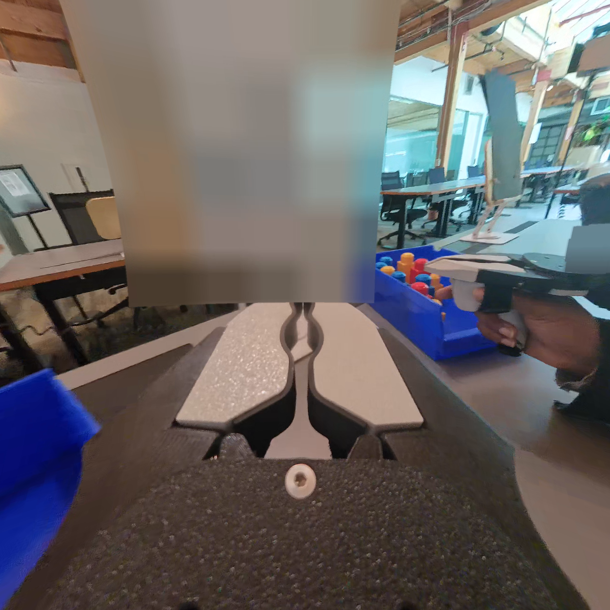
[request] Which is closer: pixel <480, 365>, pixel <486, 180>?
[reply] pixel <480, 365>
[request] Where along the depth axis is pixel <198, 530>, counting from the camera? Use centimeters. Number only.
[reply] 4.3
[request] Estimate the distance between the camera and pixel <58, 387>. Use centimeters. Number only.
[reply] 25.5
[request] Determine the distance from pixel <486, 180> to pixel <480, 365>. Use centimeters. Number only.
[reply] 90.8
